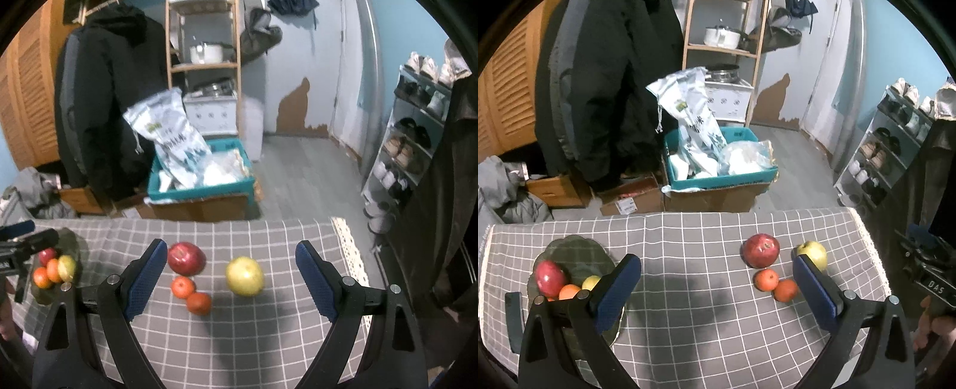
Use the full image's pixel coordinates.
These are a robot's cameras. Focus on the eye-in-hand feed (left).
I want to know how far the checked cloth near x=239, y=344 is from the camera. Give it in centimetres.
24.3 cm
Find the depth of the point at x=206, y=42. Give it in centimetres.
58.9 cm
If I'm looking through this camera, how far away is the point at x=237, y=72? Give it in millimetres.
632 mm
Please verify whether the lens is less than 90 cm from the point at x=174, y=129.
yes
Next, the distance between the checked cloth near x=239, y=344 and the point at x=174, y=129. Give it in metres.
0.662 m
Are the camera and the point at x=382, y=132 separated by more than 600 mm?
yes
